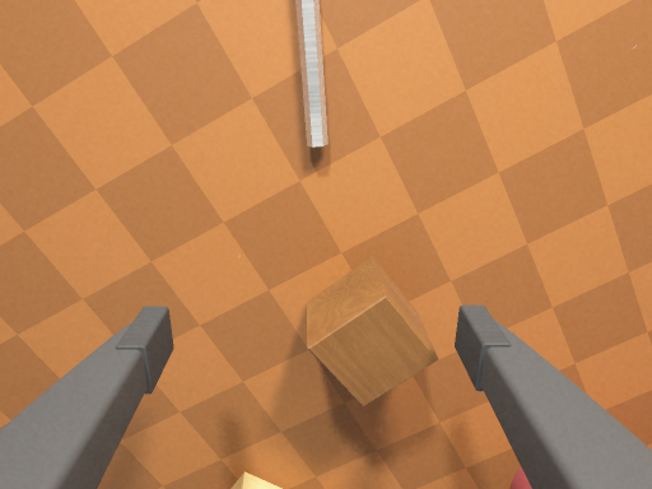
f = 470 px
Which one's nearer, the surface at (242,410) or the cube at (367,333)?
cube at (367,333)
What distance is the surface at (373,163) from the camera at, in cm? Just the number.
18.0
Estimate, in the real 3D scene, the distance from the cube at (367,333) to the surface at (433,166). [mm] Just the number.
69
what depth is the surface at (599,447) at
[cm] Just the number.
9.9
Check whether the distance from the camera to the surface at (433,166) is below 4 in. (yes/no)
no
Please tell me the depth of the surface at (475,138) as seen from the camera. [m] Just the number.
0.178
